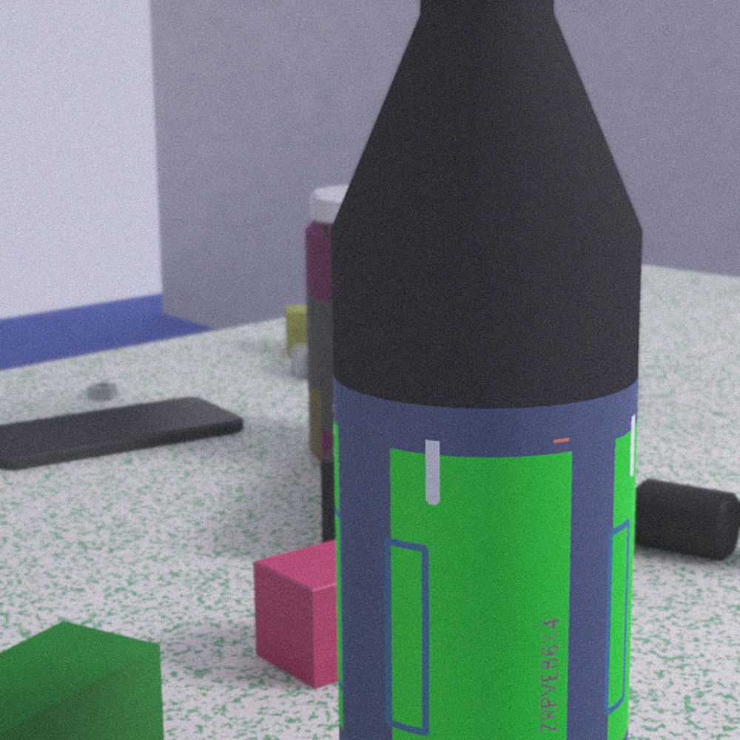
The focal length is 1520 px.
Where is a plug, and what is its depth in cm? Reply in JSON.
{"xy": [687, 519], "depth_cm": 67.0}
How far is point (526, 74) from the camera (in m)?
0.345
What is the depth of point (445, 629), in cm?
35.9
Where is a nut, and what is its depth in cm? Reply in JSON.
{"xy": [102, 391], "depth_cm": 96.7}
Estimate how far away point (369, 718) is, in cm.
37.7
